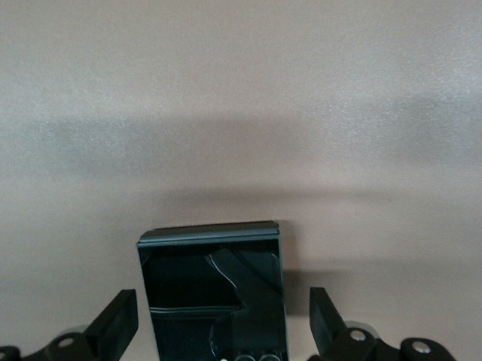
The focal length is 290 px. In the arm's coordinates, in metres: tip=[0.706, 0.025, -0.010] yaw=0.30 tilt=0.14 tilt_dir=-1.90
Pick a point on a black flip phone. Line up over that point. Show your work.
Black flip phone: pixel (212, 289)
Going straight down, the gripper lands at: (225, 293)
Gap right in the picture ~ -0.003 m
Gap up in the picture ~ 0.015 m
Picture right, in the arm's axes = (cos(yaw), sin(yaw)) = (cos(0.30), sin(0.30)) = (0.955, 0.296)
Picture up, in the arm's axes = (-sin(yaw), cos(yaw)) = (-0.296, 0.955)
Move = gap right * picture right + gap up * picture up = -0.003 * (0.955, 0.296) + 0.015 * (-0.296, 0.955) = (-0.007, 0.013) m
Target = tip + move = (0.706, 0.025) + (-0.007, 0.013) = (0.699, 0.038) m
Distance to move = sqrt((-0.007)**2 + 0.013**2) = 0.015 m
Already lined up (within 0.02 m)? 0.015 < 0.02, so yes
